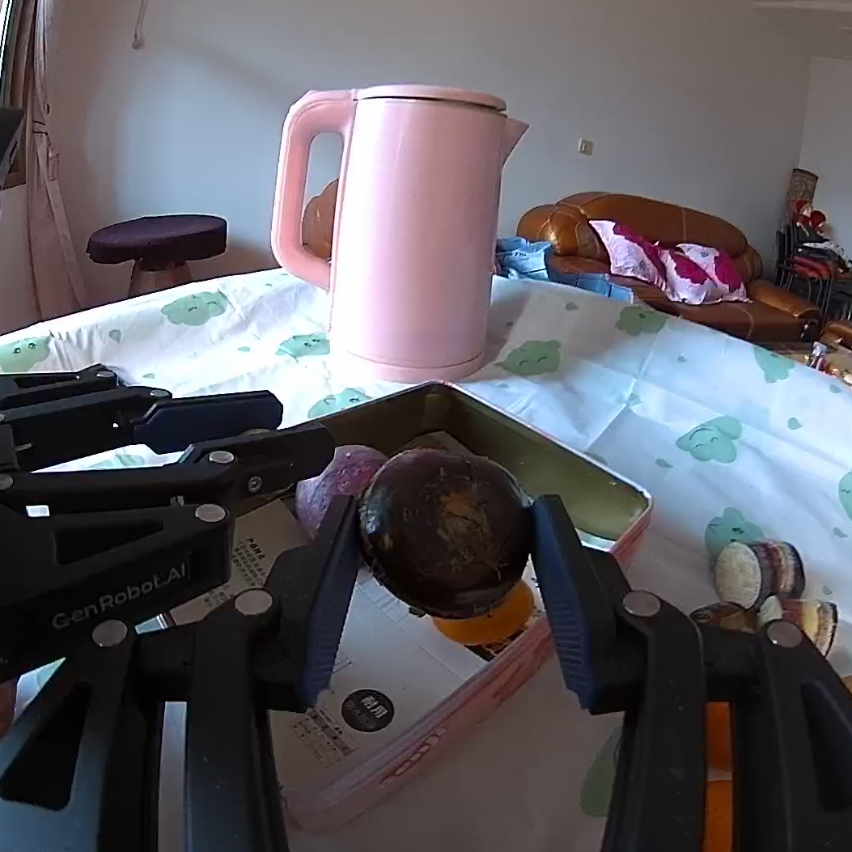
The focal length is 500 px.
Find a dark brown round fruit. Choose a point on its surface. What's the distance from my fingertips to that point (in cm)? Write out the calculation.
Where the fingertips would meet: pixel (447, 516), depth ≈ 12.9 cm
Dark brown round fruit: pixel (446, 543), depth ≈ 10.3 cm
Ahead = object depth - fingertip depth = 10.3 - 12.9 = -2.6 cm
Right of the fingertips ≈ 0.0 cm
Down from the fingertips ≈ -0.1 cm
Distance = √(ahead² + right² + down²) = √((-2.6)² + 0.0² + (-0.1)²) = 2.6 cm
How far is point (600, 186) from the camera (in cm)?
281.7
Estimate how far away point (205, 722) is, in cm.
4.8
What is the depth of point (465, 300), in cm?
38.8
